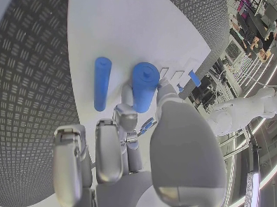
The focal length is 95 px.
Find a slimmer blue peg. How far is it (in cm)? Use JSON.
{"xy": [102, 82], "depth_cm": 7.4}
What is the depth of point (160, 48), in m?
0.114
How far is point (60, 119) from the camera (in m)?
0.088
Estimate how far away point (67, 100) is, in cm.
8.2
